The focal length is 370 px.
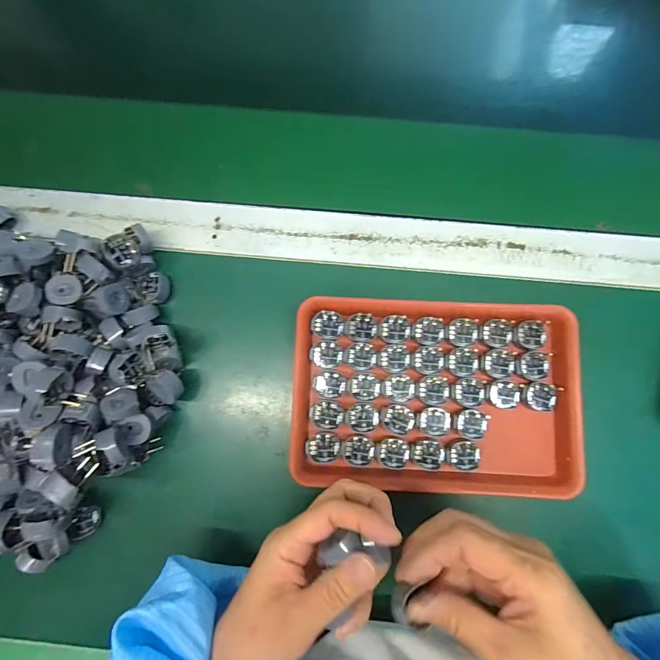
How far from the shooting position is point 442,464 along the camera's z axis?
311mm

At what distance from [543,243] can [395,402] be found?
0.679 feet

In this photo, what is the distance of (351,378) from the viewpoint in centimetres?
32.0

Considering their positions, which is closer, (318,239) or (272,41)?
(318,239)

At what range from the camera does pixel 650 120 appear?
679 mm

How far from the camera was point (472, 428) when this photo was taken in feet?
1.031

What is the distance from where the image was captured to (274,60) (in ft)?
2.473

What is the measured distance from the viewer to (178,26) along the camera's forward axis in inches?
24.93

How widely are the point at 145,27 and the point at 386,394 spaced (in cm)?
70.8

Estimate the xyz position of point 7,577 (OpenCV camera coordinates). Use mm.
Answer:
(-322, 247, 368)

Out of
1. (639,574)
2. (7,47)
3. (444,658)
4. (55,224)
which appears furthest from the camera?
(7,47)

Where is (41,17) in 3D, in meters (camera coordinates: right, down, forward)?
(-0.394, -0.426, 0.504)

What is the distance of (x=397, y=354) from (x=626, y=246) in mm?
247

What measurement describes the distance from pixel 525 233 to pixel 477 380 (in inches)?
5.90

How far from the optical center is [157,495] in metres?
0.327

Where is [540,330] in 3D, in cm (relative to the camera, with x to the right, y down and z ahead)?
(18.5, 0.0, 32.4)

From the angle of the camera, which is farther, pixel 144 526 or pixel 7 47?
pixel 7 47

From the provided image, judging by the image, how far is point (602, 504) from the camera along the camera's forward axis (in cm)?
32.5

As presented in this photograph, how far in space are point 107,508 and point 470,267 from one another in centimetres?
38.9

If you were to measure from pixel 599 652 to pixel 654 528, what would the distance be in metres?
0.182

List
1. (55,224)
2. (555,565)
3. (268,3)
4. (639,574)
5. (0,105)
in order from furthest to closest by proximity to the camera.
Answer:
(268,3) > (0,105) > (55,224) > (639,574) > (555,565)

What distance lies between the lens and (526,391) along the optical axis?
0.316 metres

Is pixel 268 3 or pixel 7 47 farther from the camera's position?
pixel 268 3
